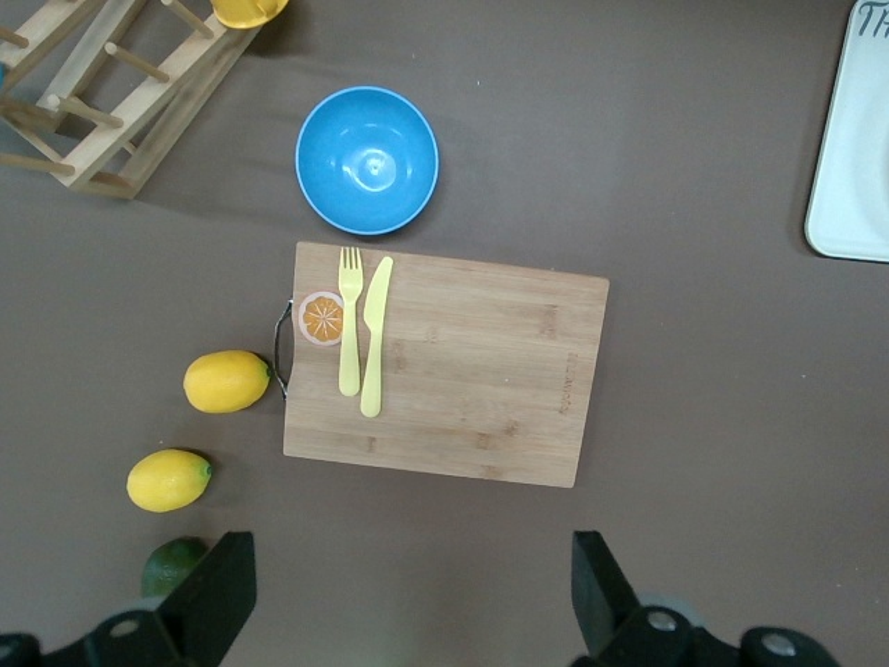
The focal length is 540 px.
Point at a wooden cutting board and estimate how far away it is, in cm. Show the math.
Position in the image: (492, 343)
Opposite edges: (295, 347), (590, 385)
Apparent size = sqrt((590 - 295)^2 + (385 - 347)^2) = 297 px
True size ≈ 32.0 cm
Depth = focal length * true size / apparent size = 540 * 32.0 / 297 = 58.2 cm
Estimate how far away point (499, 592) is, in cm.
63.7
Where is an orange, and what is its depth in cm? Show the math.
Position in the image: (320, 316)
Opposite edges: (320, 292), (320, 345)
Apparent size = 345 - 292 = 53 px
True size ≈ 5.6 cm
Depth = focal length * true size / apparent size = 540 * 5.6 / 53 = 57.1 cm
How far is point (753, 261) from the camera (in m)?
0.575
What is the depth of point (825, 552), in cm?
63.3
